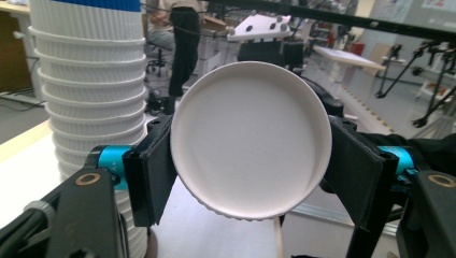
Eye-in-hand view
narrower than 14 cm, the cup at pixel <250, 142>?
yes
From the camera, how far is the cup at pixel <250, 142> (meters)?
The cup at pixel <250, 142> is at a depth of 0.10 m.
